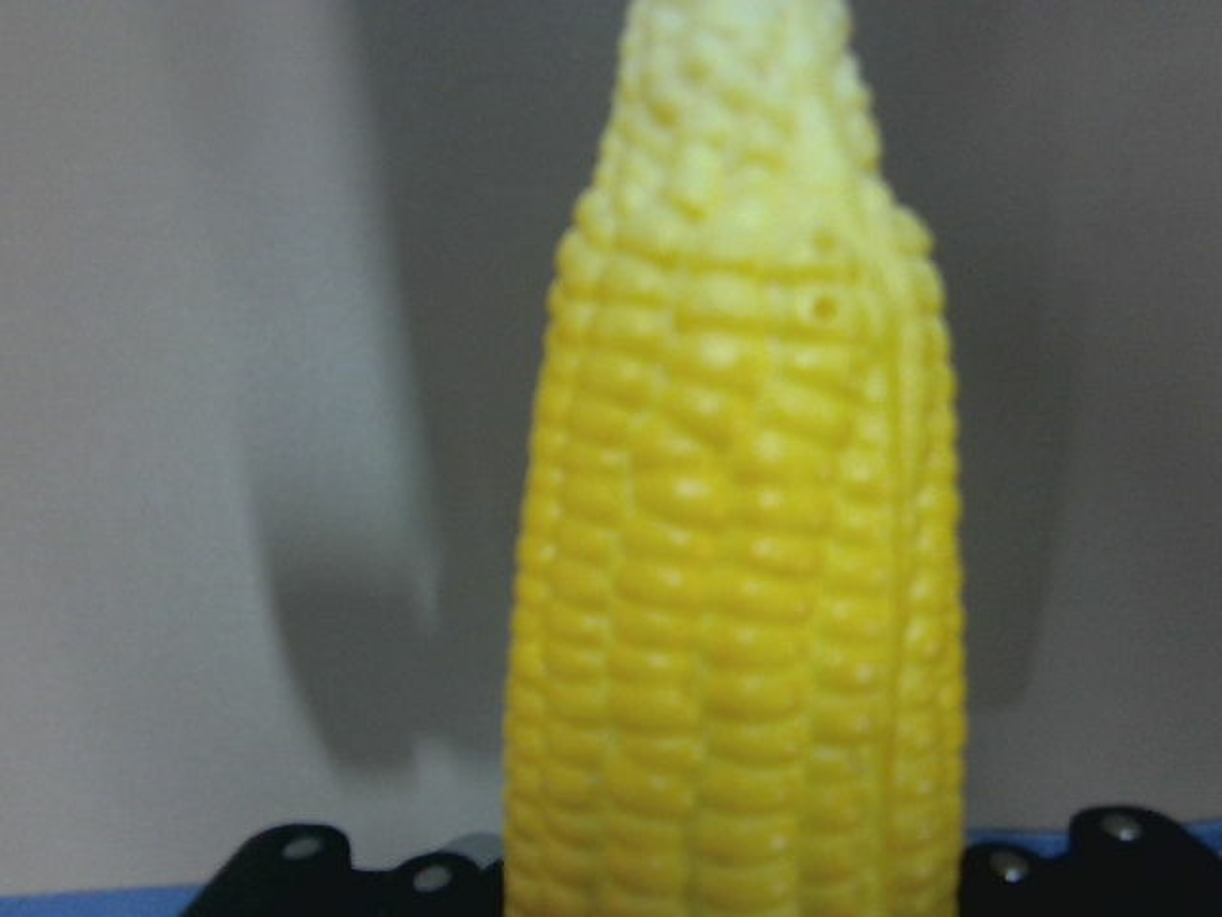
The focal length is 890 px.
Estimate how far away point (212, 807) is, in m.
0.162
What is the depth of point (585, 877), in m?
0.097
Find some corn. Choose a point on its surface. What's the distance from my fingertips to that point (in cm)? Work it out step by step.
Where the fingertips would meet: pixel (684, 779), depth ≈ 16.0 cm
Corn: pixel (736, 715), depth ≈ 8.9 cm
Ahead = object depth − fingertip depth = 8.9 − 16.0 = -7.1 cm
Right of the fingertips ≈ 0.0 cm
Down from the fingertips ≈ -3.2 cm
Total distance = √(ahead² + right² + down²) = √((-7.1)² + 0.0² + (-3.2)²) = 7.8 cm
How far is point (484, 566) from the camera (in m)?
0.152
